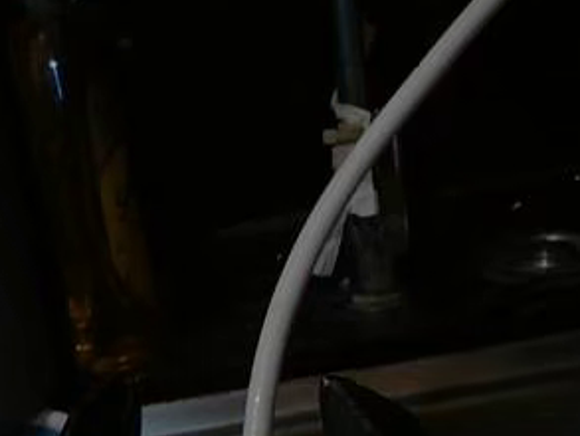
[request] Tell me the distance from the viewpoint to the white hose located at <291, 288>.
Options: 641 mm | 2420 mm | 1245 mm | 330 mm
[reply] 330 mm
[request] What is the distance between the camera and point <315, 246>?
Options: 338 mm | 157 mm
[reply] 338 mm
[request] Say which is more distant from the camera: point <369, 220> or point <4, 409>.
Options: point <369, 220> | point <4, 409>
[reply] point <369, 220>
